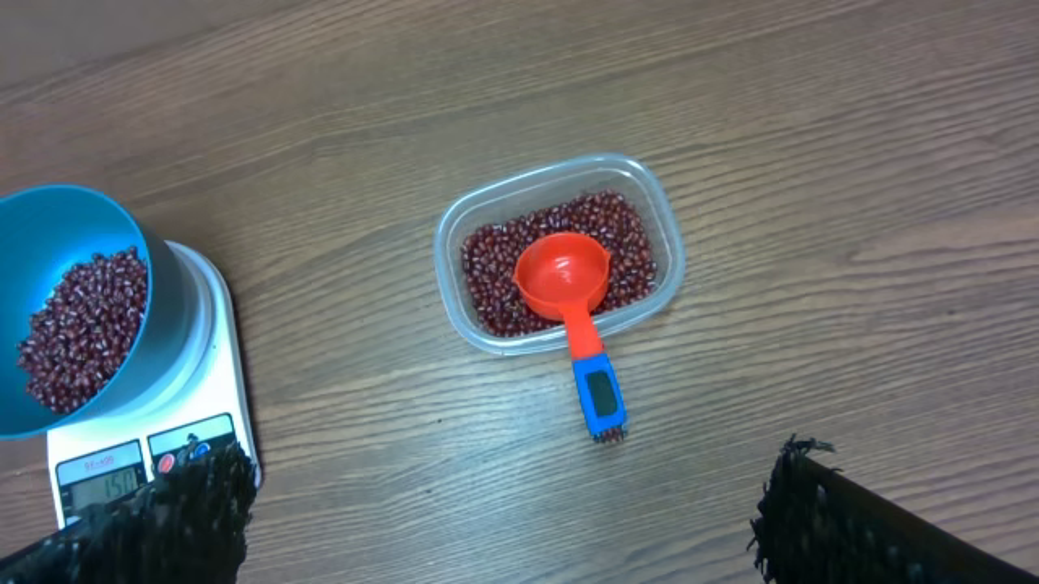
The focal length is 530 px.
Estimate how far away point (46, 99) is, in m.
0.513
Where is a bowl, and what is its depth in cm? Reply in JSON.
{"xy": [67, 224], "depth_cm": 39.0}
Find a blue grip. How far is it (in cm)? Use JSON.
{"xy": [604, 411], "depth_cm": 29.2}
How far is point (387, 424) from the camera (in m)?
0.402
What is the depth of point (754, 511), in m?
0.362
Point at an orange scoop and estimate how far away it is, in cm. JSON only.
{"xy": [560, 276], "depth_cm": 38.1}
